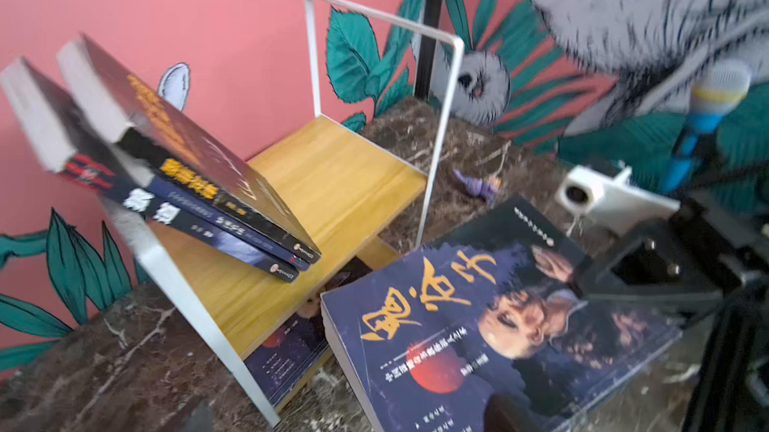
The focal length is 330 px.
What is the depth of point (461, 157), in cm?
74.9
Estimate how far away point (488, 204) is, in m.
0.66
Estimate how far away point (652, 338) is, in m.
0.22
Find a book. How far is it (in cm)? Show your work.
Position in the image: (466, 322)
Endpoints: (372, 423), (579, 250)
Apparent size = √((579 − 372)² + (423 − 250)²) = 270 px
Real size ≈ 20.6 cm
Distance = focal length × real size ÷ apparent size = 330 × 20.6 ÷ 270 = 25.2 cm
